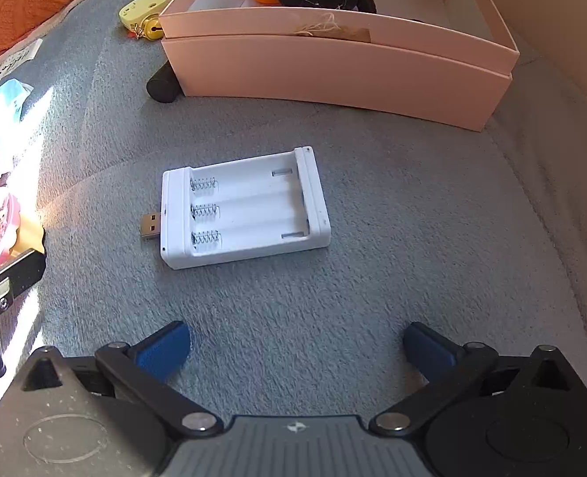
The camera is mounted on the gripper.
Question: Pick the nearer of point (278, 333) and point (364, 86). Tell me briefly.
Answer: Point (278, 333) is in front.

Question: the depth at point (124, 387)? In cm, please. Tell me briefly.
Answer: Point (124, 387) sits about 6.6 cm away.

Question: Is the separation between point (271, 96) and the camera under 50 cm? Return a boolean.
Answer: true

Question: Depth order question: does point (388, 75) come after point (78, 91) going away from the camera? Return a boolean.
Answer: false

Question: So how far is point (278, 333) from point (364, 86)? In cm, please. Tell me briefly.
Answer: About 13.9 cm apart.

Question: What is the distance between the camera and point (483, 56)? In cm, please. Tell me briefly.
Answer: The camera is 12.8 cm from point (483, 56).

Question: Estimate the distance that separates point (124, 387) and point (483, 56). In cm, please. Tell me briefly.
Answer: Looks like 19.8 cm.

Question: Point (271, 96) from point (78, 91), distance? In cm, please. Tell me briefly.
Answer: About 17.4 cm, straight-line.

